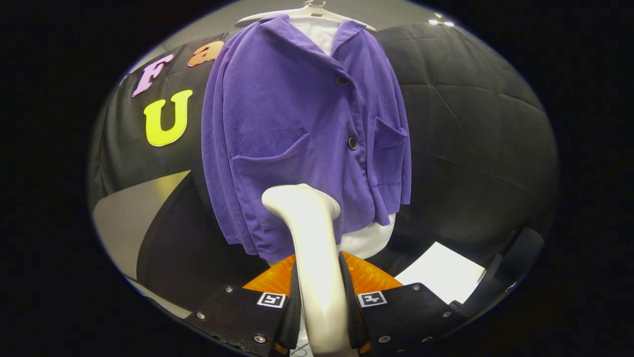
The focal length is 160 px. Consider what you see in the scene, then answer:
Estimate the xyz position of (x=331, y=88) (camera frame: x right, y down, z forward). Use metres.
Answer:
(0.016, -0.177, 0.217)

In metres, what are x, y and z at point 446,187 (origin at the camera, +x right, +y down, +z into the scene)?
(0.535, 0.013, 0.547)

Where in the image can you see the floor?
[124, 213]

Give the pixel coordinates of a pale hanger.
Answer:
(307, 12)

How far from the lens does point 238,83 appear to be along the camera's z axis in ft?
0.559

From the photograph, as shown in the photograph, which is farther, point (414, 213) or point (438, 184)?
point (414, 213)

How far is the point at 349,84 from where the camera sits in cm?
21.5

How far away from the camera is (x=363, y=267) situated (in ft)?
0.349

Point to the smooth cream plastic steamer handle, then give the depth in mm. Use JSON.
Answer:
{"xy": [317, 258], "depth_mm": 110}

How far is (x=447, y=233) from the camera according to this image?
56.2cm

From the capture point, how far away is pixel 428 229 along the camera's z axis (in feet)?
2.161

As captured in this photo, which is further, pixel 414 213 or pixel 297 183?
pixel 414 213

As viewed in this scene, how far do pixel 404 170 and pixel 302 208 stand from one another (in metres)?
0.291

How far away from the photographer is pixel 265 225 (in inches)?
9.52

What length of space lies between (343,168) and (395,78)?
0.281 m

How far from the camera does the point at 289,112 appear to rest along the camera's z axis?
8.48 inches

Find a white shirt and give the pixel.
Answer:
[317,32]

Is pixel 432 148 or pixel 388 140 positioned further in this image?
pixel 432 148

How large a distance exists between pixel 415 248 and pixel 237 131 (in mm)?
989

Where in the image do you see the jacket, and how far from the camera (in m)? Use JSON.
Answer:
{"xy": [302, 144], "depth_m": 0.234}

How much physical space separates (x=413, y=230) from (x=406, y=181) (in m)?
0.575

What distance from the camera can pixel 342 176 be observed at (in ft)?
0.862
